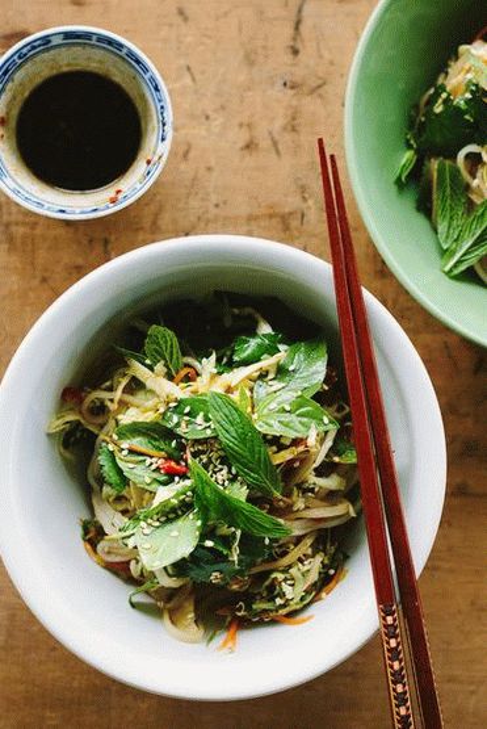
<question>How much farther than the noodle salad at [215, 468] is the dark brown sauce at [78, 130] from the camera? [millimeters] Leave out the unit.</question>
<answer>88</answer>
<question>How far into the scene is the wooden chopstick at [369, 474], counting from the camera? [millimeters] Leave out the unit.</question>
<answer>519</answer>
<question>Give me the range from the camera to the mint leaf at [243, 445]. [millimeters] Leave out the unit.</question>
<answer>537</answer>
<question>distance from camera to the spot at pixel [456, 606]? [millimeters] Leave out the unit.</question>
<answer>632</answer>
